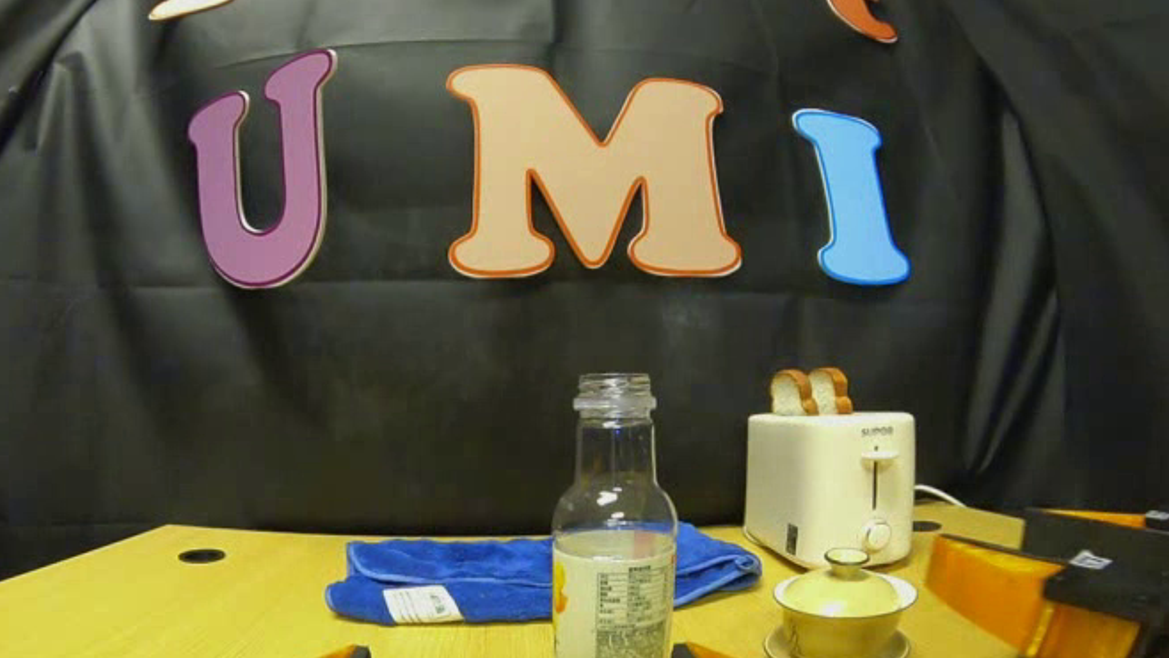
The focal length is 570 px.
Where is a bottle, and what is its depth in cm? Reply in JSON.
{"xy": [612, 559], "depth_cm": 23.5}
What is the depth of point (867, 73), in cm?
62.2
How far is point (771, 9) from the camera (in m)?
0.615
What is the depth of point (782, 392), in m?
0.560
